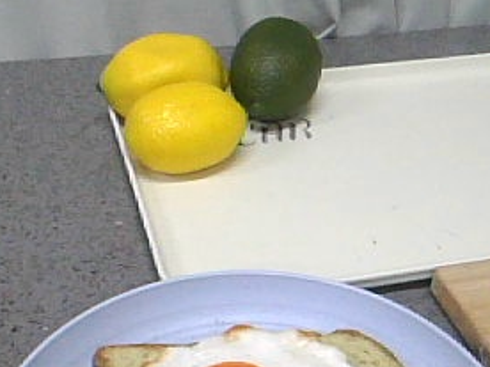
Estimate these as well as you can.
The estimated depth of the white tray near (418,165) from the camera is 59.9 cm.
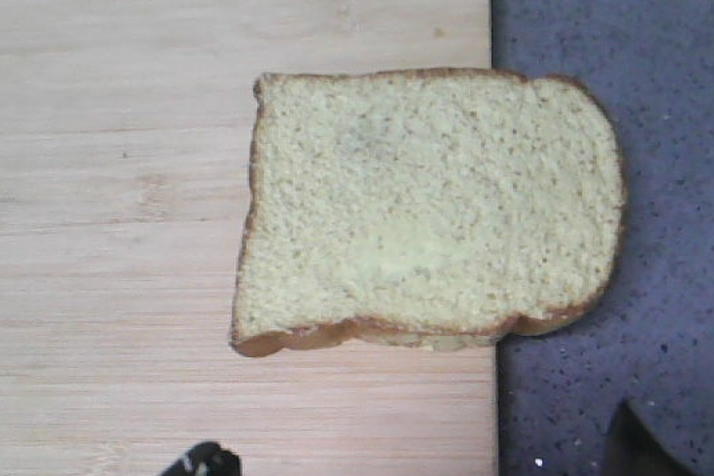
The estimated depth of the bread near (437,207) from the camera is 24.3 cm.
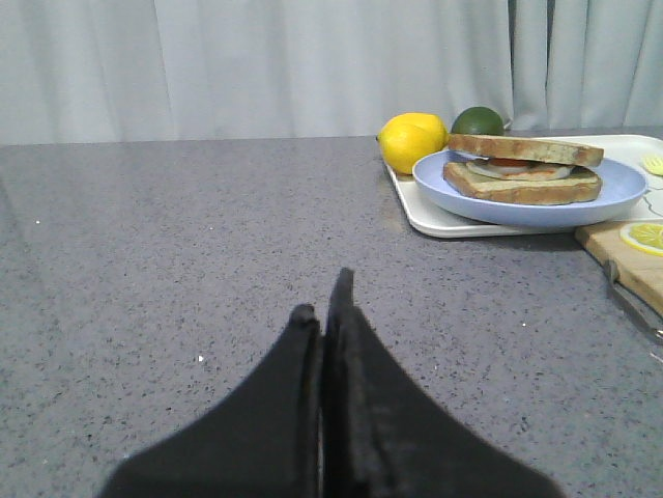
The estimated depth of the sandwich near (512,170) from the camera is 52.1 cm.
